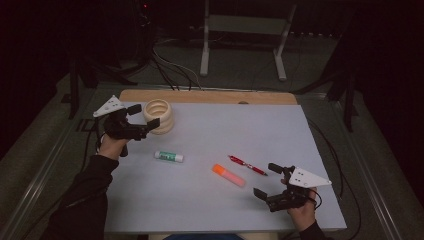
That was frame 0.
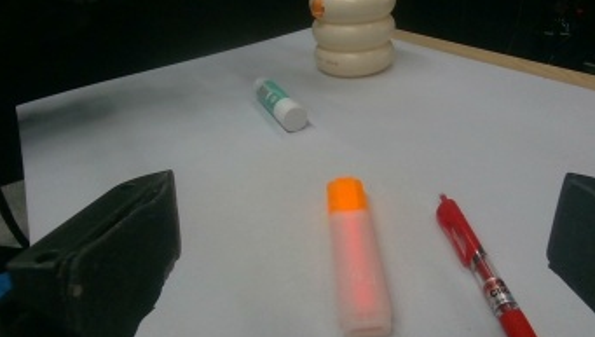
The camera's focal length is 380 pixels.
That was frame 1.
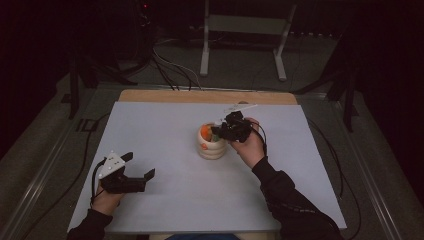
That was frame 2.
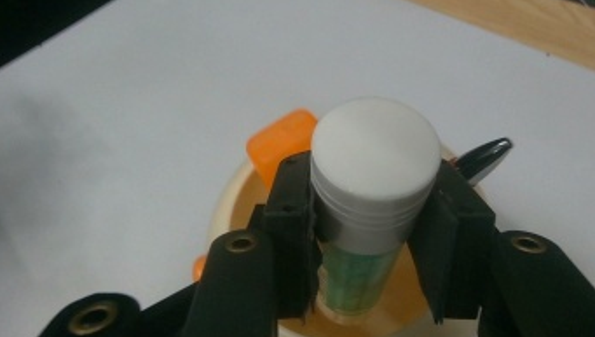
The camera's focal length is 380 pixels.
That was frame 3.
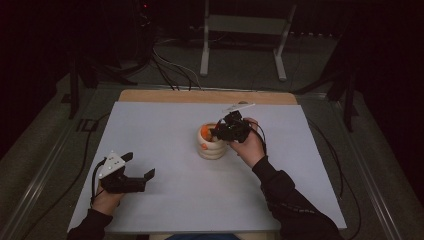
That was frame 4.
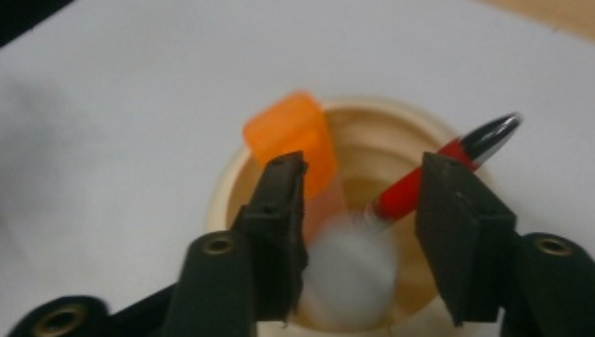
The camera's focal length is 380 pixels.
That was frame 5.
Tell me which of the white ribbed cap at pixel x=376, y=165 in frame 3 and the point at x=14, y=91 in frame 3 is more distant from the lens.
point at x=14, y=91 in frame 3

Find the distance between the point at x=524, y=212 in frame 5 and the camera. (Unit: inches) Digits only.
7.9

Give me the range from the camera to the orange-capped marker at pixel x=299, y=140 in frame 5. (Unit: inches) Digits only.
4.7

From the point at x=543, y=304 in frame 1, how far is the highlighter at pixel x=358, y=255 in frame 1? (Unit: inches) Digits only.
3.8

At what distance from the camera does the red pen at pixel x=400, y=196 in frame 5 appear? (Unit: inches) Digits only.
4.4

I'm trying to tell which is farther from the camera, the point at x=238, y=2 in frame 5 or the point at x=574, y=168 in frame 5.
point at x=238, y=2 in frame 5

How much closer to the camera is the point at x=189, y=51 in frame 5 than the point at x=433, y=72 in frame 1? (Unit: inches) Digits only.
5.0

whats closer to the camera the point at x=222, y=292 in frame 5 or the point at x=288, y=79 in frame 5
point at x=222, y=292 in frame 5

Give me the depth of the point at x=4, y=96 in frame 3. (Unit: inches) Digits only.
14.2

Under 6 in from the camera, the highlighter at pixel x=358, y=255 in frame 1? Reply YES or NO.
NO

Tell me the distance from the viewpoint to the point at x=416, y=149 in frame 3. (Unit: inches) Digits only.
2.9

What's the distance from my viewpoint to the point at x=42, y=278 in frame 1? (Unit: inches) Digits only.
2.3

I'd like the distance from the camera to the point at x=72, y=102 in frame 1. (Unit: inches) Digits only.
19.2

